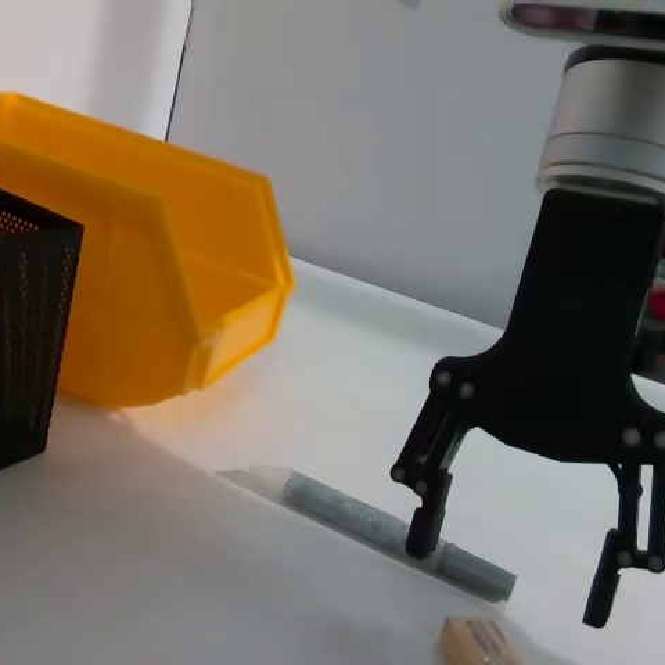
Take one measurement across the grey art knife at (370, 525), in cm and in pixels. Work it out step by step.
Real span ~ 13.5 cm
Edge pixels: (250, 469), (510, 592)
Span in the image = sqrt((510 - 250)**2 + (592 - 469)**2) = 288 px
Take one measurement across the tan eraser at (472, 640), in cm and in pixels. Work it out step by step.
Real span ~ 2.6 cm
Edge pixels: (438, 640), (507, 640)
Span in the image = 507 - 438 = 69 px
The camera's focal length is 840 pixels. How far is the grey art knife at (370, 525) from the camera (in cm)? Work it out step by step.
Distance from the camera = focal length * real span / span in the image = 840 * 13.5 / 288 = 39.4 cm
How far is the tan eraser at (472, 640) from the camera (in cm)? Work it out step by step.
Distance from the camera = focal length * real span / span in the image = 840 * 2.6 / 69 = 31.7 cm
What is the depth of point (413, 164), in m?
0.801
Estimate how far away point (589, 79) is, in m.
0.289
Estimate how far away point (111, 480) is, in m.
0.380
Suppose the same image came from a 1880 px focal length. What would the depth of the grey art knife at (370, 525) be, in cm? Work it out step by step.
Distance from the camera = focal length * real span / span in the image = 1880 * 13.5 / 288 = 88.1 cm
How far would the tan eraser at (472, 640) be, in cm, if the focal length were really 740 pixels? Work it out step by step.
Distance from the camera = focal length * real span / span in the image = 740 * 2.6 / 69 = 27.9 cm
